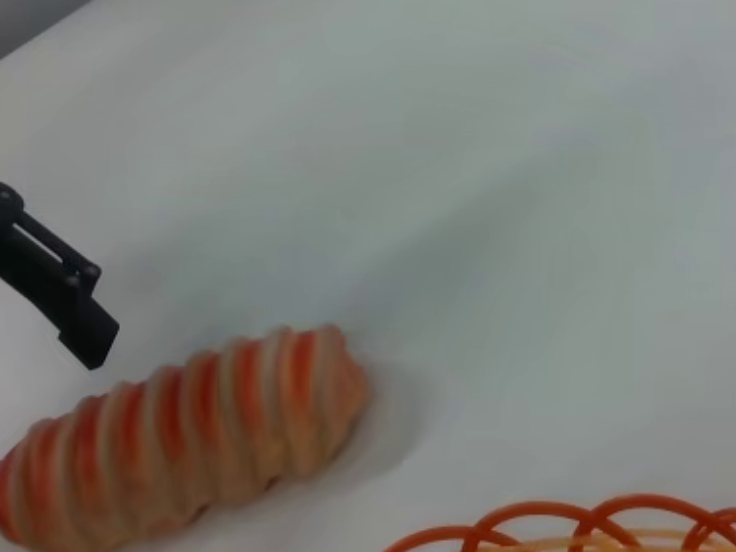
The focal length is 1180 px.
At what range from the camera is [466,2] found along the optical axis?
26.47 inches

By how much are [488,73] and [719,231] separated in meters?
0.193

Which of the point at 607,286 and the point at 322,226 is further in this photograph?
the point at 322,226

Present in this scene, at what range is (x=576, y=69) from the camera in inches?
22.68

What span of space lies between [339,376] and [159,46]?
434mm

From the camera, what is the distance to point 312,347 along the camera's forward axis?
443 millimetres

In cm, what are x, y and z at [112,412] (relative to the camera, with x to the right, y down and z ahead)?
(-9.5, 5.1, 44.9)

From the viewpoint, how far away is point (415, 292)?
501 mm

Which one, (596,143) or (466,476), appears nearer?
(466,476)

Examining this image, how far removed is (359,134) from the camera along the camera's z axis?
0.615 metres

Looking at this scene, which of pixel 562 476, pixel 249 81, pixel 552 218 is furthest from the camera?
pixel 249 81

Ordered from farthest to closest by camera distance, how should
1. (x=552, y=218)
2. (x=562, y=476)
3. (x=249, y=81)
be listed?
(x=249, y=81), (x=552, y=218), (x=562, y=476)

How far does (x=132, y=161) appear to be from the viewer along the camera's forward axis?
697 millimetres

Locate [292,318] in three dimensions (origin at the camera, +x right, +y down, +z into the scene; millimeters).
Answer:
(-33, 18, 522)

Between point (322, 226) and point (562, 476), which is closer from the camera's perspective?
point (562, 476)

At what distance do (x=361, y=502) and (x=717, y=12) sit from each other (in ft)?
0.981

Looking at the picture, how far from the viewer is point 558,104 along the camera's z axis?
0.559 m

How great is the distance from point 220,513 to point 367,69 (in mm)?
299

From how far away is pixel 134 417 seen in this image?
17.42 inches

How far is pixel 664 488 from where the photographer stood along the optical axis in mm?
377

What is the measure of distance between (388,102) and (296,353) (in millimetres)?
224

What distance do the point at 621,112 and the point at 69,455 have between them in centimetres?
28.0

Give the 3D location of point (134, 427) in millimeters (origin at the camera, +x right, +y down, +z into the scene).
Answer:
(-85, 55, 440)
